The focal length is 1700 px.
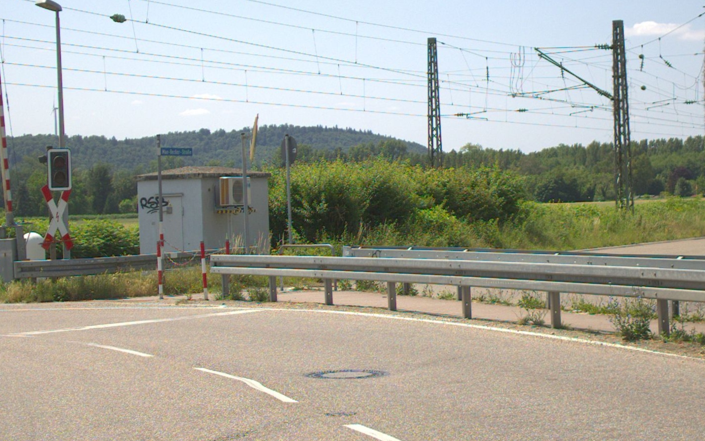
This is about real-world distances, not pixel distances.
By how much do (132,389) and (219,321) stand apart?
7.71 metres

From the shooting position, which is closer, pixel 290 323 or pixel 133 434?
pixel 133 434

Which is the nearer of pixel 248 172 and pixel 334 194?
pixel 248 172

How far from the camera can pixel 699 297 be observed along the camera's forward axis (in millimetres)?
16572

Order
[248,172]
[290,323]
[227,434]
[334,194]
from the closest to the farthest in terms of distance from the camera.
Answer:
[227,434], [290,323], [248,172], [334,194]

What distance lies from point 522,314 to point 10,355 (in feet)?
21.4

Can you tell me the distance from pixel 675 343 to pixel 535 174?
34.7m

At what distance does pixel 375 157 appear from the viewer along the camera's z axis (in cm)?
4404

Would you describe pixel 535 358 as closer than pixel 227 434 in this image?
No

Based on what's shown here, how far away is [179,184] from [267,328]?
1661 cm

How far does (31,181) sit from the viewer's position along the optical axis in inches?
1290

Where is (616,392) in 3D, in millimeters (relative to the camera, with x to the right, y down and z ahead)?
(2099, 1358, 13513)

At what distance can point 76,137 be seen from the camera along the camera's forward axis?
109ft

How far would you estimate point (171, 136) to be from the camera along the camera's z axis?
31.4 m

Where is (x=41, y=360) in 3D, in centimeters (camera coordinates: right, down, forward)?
(-324, 145, 1778)

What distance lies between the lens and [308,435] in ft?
37.8

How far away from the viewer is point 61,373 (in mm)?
16195

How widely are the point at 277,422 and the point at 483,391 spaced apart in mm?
2306

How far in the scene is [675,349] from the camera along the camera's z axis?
16.6 metres

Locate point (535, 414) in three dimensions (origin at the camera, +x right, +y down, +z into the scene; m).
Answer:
(1.33, 1.40, 12.33)

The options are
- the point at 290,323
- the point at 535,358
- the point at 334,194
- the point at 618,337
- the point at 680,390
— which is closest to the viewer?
the point at 680,390

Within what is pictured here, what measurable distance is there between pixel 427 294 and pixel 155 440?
14.9 meters

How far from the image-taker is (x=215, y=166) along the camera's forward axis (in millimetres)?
37416
